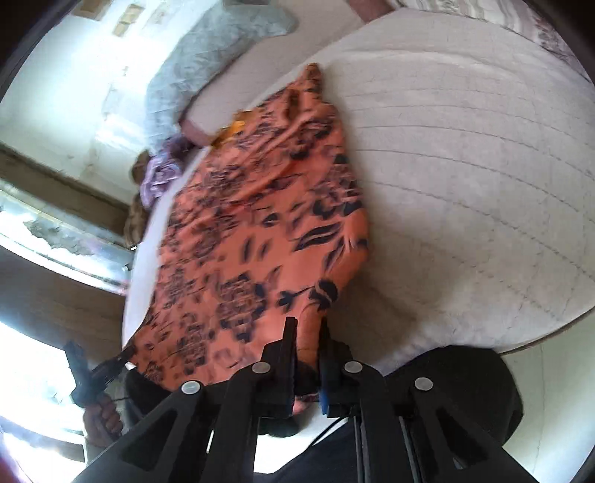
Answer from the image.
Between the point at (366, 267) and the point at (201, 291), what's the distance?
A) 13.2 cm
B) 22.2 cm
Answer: B
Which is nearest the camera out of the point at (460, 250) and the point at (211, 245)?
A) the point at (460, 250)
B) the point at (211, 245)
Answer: A
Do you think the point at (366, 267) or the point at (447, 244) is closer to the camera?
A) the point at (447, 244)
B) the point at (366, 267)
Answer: A
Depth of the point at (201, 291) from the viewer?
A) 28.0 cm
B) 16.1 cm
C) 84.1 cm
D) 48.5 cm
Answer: A
